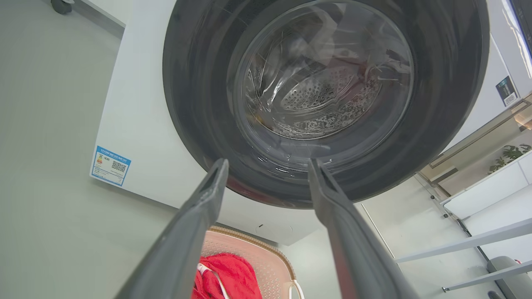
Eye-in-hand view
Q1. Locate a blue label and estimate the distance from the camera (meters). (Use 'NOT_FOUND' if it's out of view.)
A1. (109, 165), 0.49 metres

